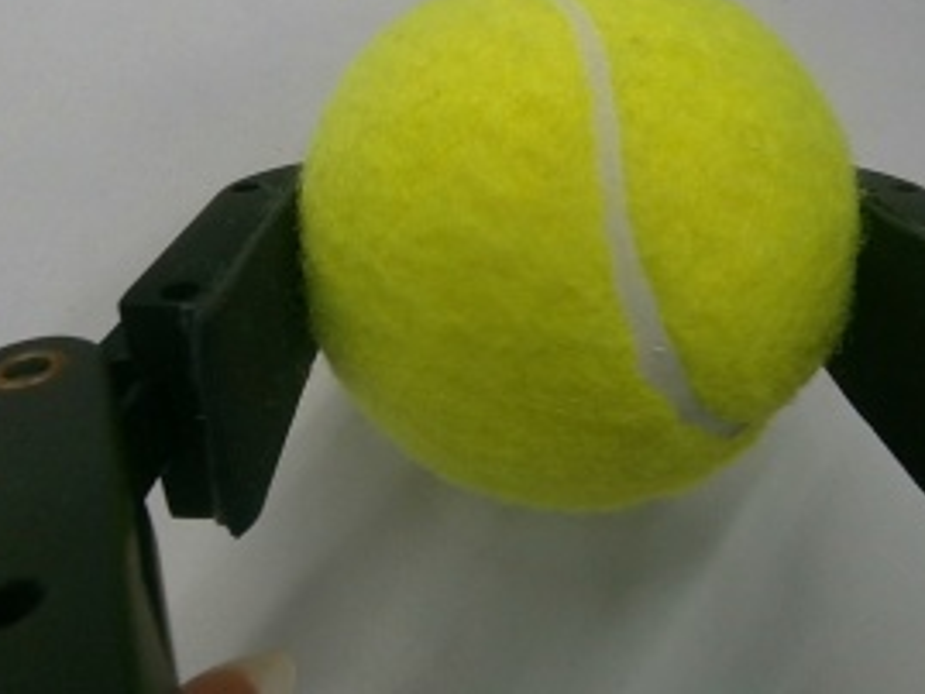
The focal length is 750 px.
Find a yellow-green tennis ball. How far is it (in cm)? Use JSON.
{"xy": [582, 214], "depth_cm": 5.8}
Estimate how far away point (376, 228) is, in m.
0.064
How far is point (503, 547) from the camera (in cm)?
11.9
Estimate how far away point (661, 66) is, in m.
0.061
